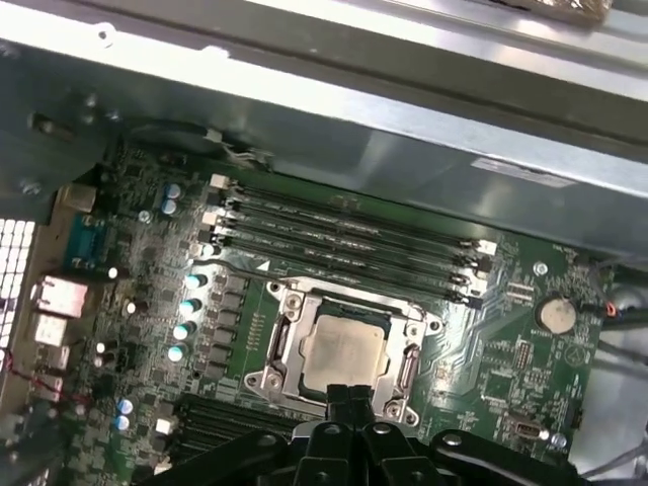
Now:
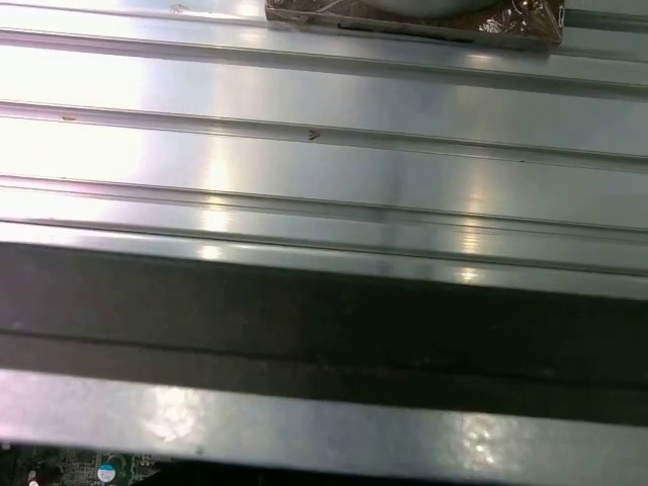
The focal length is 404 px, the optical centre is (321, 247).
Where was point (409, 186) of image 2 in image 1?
hidden
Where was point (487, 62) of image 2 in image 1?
[539, 28]
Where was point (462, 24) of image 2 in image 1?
out of view
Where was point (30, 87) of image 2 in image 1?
out of view
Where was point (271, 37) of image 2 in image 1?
out of view
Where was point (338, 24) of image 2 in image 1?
out of view
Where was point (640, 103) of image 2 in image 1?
out of view
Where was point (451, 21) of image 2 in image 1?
out of view
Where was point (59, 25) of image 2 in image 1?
out of view
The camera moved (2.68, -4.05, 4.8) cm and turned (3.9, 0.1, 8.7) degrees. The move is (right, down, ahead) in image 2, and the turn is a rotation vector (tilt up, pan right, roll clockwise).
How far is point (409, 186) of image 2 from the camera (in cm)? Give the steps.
Match in image 1: hidden, so can't triangulate
Depth by eye ≈ 21.7 cm
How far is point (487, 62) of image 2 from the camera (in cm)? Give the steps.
Match in image 1: (539, 28)
Lens distortion: small
With the camera's turn undone = (539, 28) rotated by (-3.9, -0.1, -8.7) degrees = (498, 34)
Disparity in y = 34 - 62 = -28 px
Pixels from centre = 34 - 247 = -213 px
Depth = (focal length × move down - pixels from centre × move ahead) / disparity = (404 × (-4.05) - (-213) × 4.8) / (-28) = (-1636.2 - (-1022.4)) / (-28) = -613.8 / (-28) = 21.9 cm
